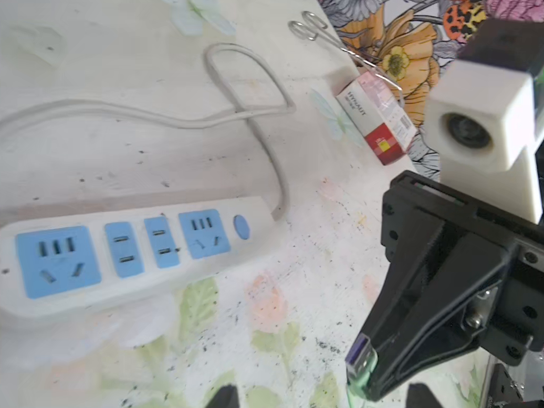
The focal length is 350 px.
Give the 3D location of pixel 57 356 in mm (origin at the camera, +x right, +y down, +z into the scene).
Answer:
(-117, 80, 219)

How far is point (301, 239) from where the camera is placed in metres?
0.375

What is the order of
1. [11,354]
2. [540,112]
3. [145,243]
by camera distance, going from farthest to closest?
[145,243] → [11,354] → [540,112]

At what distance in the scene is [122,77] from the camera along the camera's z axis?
0.328 metres

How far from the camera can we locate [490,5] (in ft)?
1.894

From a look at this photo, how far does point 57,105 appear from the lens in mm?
282

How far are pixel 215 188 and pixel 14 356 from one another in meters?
0.177

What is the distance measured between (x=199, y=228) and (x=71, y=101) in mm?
130

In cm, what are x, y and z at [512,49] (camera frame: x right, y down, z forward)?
(9.1, -5.5, 12.2)

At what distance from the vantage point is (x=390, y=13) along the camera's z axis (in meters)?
0.695

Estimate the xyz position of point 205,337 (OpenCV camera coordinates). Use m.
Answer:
(-0.047, 0.092, 0.270)

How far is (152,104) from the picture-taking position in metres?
0.336

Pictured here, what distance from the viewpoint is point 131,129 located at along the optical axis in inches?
12.27

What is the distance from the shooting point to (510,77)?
11.7 cm

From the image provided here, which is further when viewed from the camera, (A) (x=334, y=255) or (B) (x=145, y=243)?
(A) (x=334, y=255)

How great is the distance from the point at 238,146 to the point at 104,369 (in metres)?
0.220

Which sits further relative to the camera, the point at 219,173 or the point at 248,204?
the point at 219,173

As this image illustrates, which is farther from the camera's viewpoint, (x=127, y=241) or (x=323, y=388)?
(x=323, y=388)

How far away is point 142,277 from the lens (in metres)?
0.237

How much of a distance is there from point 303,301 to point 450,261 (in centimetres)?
19.9

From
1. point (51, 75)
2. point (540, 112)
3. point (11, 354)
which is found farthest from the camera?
point (51, 75)

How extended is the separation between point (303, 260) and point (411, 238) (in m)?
0.198

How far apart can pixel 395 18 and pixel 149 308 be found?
69.0cm
